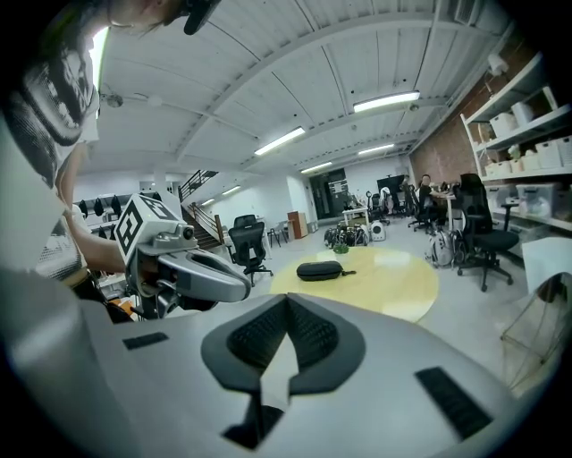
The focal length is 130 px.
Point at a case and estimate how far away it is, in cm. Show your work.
Position in the image: (321, 269)
Endpoints: (297, 273), (343, 269)
Size in pixels = sqrt((343 - 297)^2 + (273 - 269)^2) = 46 px
Actual size ≈ 16.3 cm
Depth = focal length * actual size / size in pixels = 130 * 16.3 / 46 = 46.1 cm
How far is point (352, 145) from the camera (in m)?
3.834
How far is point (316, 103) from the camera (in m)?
1.908
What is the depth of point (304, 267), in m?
0.471
